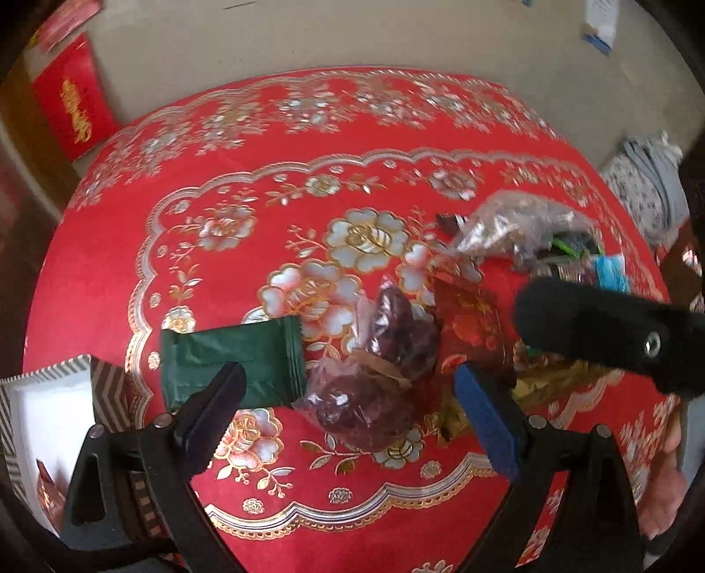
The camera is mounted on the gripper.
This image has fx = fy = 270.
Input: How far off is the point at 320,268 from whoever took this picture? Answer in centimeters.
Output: 17.5 cm
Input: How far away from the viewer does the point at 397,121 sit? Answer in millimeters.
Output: 268 mm
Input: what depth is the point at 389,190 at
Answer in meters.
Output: 0.211 m
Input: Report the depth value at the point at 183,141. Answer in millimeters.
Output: 251 mm
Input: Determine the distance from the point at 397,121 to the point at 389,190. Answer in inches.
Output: 5.1 in
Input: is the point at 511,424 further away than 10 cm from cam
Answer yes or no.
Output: no
